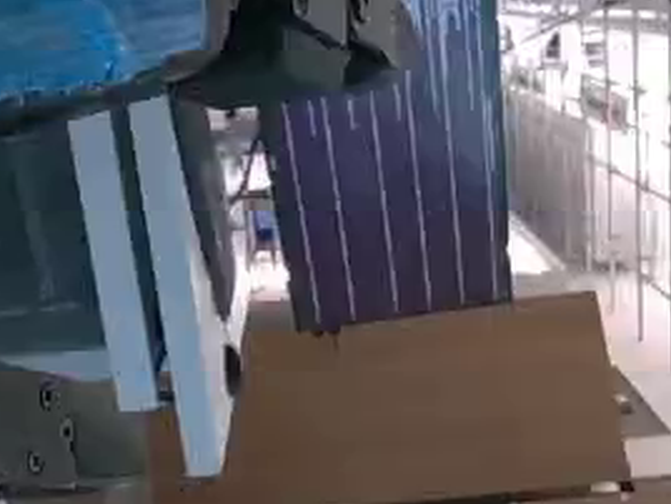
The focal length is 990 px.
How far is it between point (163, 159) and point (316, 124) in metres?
0.237

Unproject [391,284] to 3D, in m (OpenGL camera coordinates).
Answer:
(0.084, -0.051, -1.535)

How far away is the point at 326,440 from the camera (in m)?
3.781

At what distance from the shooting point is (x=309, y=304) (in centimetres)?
152.6

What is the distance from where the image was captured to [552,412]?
392.7 centimetres

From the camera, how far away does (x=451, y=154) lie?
1.480 m

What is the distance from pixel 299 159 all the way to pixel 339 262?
0.172m

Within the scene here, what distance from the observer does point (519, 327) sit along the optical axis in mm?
4278

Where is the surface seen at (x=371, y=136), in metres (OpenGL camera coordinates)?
(0.050, 0.166, -1.453)

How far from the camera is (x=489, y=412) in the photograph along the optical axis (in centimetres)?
391.7

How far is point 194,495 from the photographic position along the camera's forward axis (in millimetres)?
3552

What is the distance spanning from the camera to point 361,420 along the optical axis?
386.6 centimetres

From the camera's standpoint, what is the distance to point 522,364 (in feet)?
13.489

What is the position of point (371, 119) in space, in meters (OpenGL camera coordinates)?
(0.050, 0.191, -1.444)
